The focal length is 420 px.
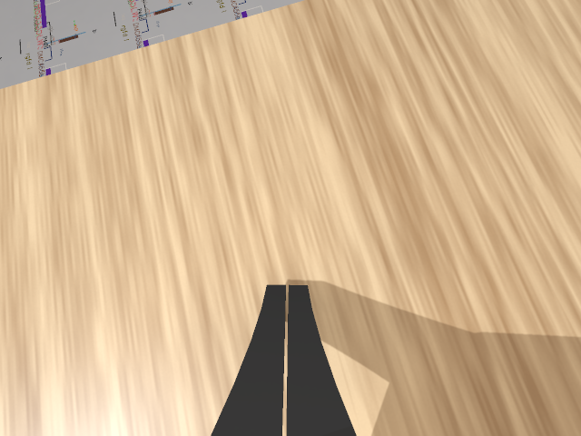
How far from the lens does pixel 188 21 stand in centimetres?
109.1

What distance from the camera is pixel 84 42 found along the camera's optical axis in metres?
1.105

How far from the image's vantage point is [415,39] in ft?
0.562

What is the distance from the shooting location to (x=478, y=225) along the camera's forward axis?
14.5 centimetres

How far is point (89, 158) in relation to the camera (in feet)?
0.555

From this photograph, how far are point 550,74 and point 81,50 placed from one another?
47.43 inches

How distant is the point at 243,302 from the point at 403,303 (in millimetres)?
54

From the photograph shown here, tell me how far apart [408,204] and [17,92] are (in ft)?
0.570

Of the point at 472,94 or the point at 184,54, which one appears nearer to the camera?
the point at 472,94

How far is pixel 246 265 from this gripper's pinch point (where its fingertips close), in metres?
0.020

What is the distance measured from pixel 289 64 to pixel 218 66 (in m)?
0.030

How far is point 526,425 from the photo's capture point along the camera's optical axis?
4.90 inches

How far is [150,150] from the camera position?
16.8cm

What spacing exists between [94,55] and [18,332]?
1.125m

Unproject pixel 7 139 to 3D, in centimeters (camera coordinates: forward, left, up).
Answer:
(17.6, 12.0, 3.3)

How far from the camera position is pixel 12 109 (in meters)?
0.181

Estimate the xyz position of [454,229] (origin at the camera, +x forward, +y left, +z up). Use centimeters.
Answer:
(14.5, -5.7, -0.4)

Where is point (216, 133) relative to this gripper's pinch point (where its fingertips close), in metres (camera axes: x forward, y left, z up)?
(0.027, 0.028, 0.061)

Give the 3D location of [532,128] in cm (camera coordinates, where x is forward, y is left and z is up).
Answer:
(15.4, -8.9, 3.3)

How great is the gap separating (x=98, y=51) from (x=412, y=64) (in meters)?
1.138

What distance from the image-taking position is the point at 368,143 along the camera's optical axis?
0.159 metres

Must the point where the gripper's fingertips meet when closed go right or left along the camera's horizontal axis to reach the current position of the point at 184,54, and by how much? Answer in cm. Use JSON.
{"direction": "left", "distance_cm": 4.5}

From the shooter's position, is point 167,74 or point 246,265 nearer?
point 246,265
